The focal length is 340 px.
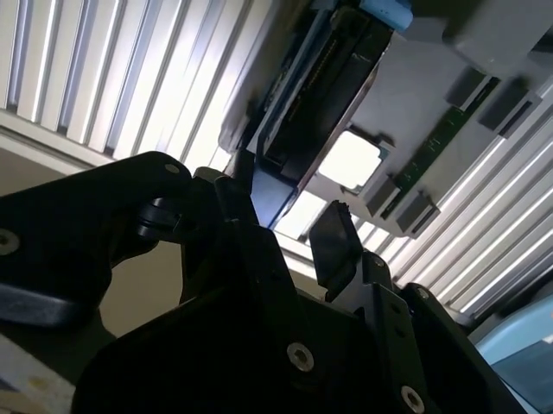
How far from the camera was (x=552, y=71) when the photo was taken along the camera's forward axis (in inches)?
9.90

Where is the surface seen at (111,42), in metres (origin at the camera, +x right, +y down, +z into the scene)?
(-0.124, -0.124, 0.258)

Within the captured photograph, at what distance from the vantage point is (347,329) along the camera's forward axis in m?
0.09

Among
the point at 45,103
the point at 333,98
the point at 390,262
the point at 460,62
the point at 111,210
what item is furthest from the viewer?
the point at 390,262

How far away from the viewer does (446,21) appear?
0.14 meters

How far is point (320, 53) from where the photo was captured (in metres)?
0.12

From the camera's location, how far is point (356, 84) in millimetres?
124

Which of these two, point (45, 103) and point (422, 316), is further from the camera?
point (45, 103)

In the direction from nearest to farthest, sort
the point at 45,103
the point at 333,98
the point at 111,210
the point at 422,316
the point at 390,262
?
the point at 111,210 < the point at 422,316 < the point at 333,98 < the point at 45,103 < the point at 390,262

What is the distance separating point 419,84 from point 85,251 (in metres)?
0.27

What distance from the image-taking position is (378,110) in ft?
0.90

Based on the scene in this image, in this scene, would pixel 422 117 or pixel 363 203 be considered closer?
pixel 422 117

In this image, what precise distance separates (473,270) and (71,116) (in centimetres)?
42.1

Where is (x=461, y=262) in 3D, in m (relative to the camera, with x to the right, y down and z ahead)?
(0.198, 0.061, 0.361)

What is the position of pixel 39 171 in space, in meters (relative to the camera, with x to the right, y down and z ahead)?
(-0.215, -0.031, 0.310)

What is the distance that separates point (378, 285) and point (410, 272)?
0.30 meters

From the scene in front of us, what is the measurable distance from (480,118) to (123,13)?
0.29 m

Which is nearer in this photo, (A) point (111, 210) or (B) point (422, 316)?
(A) point (111, 210)

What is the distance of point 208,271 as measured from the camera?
9.6cm

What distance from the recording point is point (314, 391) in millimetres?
60

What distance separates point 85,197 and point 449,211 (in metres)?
0.33

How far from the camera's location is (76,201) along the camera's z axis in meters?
0.08

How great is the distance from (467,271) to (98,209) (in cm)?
38.7
